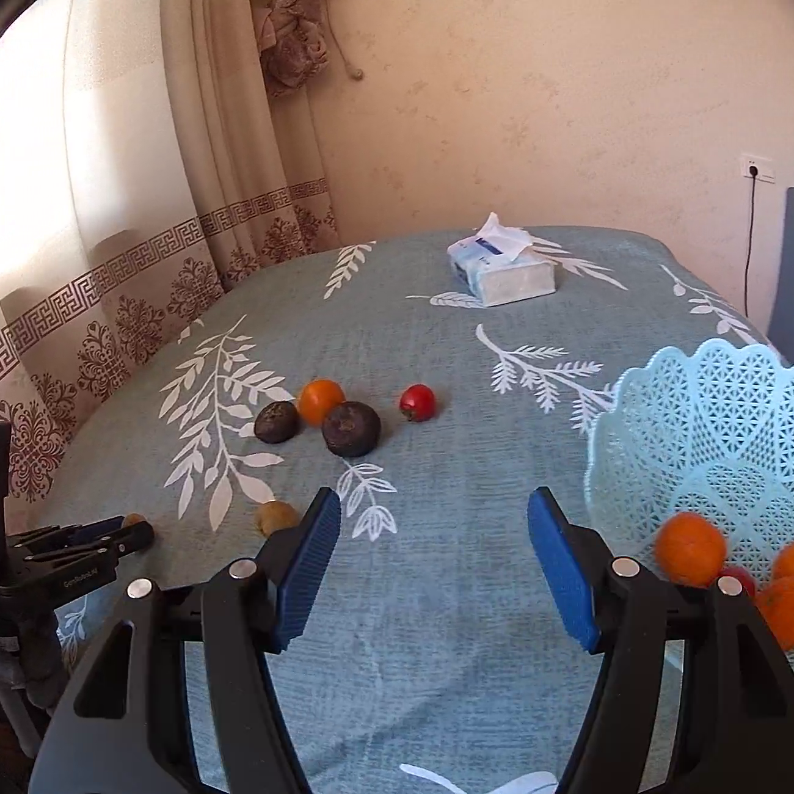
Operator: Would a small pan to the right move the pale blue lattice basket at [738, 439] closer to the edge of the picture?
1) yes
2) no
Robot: 2) no
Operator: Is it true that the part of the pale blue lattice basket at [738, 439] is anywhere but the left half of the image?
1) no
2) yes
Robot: 2) yes
